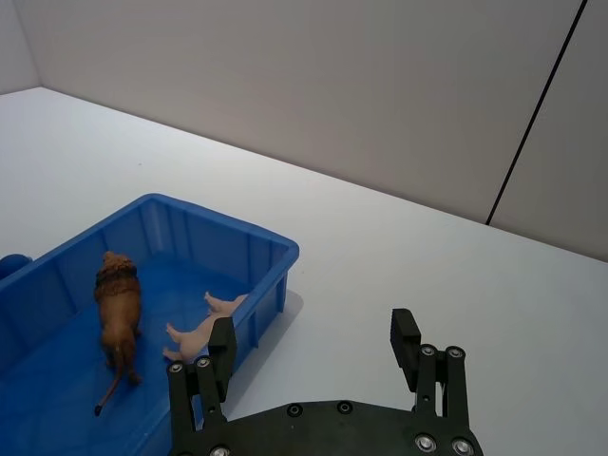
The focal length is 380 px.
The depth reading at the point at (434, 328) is 0.36 m.
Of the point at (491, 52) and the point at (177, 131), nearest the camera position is the point at (491, 52).
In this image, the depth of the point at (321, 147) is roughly 0.59 m.
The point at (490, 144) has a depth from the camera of 0.47 m.
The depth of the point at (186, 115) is 0.68 m.
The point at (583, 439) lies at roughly 0.28 m from the camera.
